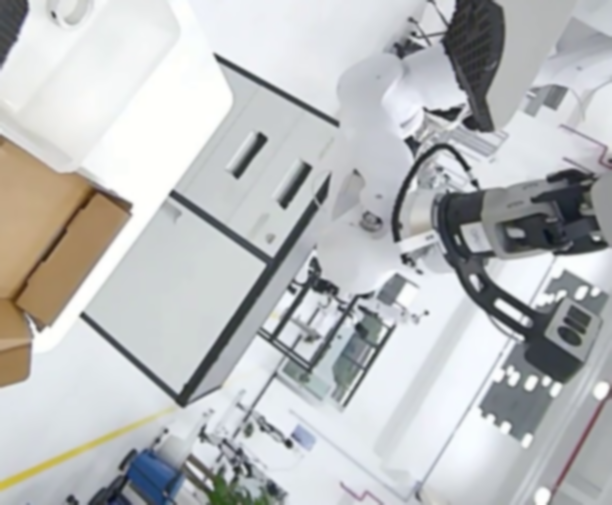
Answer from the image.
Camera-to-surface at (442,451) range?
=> 6.09 m
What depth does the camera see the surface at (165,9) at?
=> 0.47 m
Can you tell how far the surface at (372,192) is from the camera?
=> 0.55 m
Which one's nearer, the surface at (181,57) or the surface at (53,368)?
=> The surface at (181,57)
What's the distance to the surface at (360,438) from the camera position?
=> 6.03 m
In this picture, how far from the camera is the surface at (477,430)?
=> 6.18 m
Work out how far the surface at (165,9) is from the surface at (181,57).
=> 0.28 m
